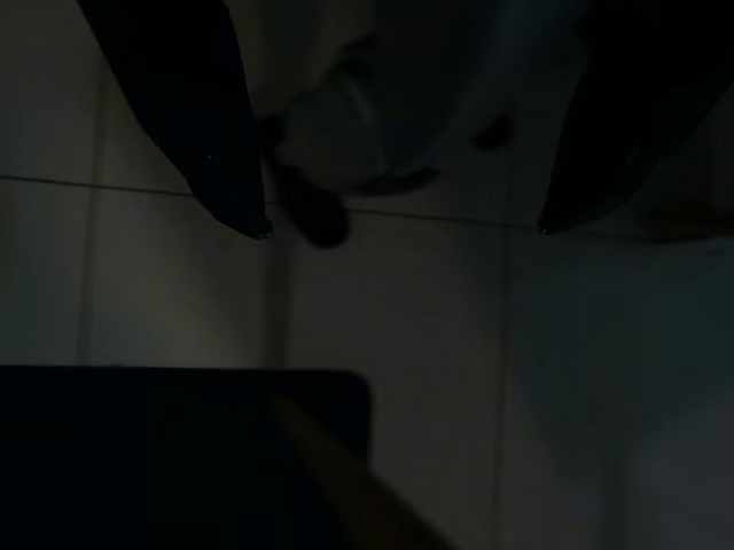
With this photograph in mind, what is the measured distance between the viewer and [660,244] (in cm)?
81.4

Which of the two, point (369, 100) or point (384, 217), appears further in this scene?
point (384, 217)

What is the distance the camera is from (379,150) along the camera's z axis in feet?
0.946

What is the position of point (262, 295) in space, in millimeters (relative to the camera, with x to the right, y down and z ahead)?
(-144, 17, 620)

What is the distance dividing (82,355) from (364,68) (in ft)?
1.745

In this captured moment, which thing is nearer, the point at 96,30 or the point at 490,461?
the point at 96,30

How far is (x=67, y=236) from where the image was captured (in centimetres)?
57.1

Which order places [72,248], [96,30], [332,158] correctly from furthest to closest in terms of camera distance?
[72,248], [332,158], [96,30]

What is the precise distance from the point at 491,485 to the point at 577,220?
724 mm

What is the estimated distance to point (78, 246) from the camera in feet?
1.886

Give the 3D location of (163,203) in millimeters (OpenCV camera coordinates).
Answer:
(-267, -104, 592)

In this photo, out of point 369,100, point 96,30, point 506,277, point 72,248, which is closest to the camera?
point 96,30

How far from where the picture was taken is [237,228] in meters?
0.101

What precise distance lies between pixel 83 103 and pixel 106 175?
0.093m

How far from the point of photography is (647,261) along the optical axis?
2.649 feet

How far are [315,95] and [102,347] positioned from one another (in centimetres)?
46.3

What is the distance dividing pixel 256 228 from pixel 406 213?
22.22 inches

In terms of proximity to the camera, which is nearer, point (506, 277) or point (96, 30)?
point (96, 30)

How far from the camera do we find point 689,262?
82.7 cm

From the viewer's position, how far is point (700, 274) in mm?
830

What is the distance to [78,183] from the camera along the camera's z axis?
0.573m

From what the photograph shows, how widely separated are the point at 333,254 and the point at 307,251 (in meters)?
0.035

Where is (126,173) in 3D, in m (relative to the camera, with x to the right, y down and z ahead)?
(-0.311, -0.141, 0.582)
